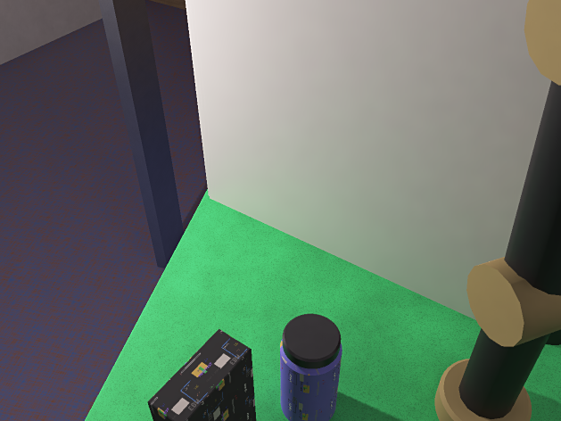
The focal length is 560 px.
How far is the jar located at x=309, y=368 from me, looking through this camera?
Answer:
About 0.52 m
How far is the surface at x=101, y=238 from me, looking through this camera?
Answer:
About 2.11 m
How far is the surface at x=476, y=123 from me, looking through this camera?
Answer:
About 0.55 m
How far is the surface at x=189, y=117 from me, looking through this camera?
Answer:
About 2.75 m
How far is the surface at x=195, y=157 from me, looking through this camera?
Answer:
About 2.50 m
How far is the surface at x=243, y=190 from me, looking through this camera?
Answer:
About 0.82 m
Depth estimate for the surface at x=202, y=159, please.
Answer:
About 2.49 m
